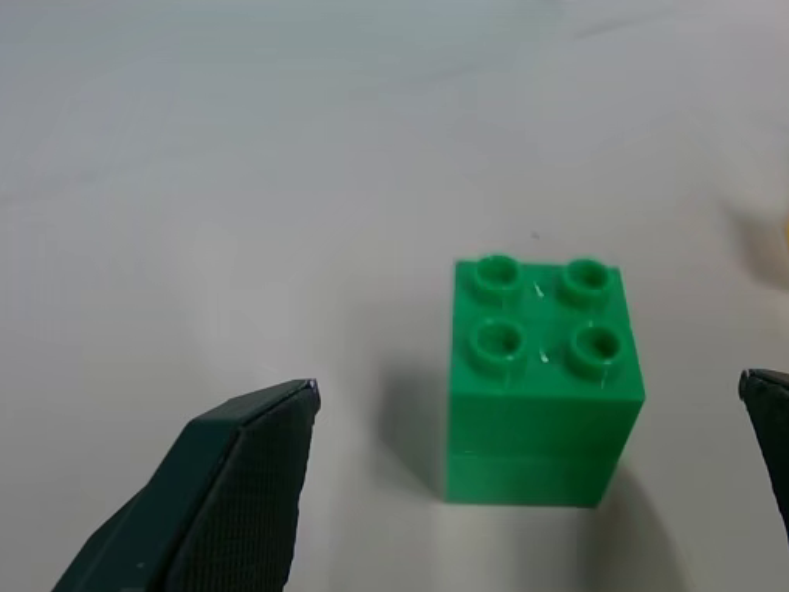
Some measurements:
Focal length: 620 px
> How wide does the green cube at (543, 371) measure? No need to be exact.
32 mm
> What's the overall length of the green cube at (543, 371)? No need to be exact.
48 mm
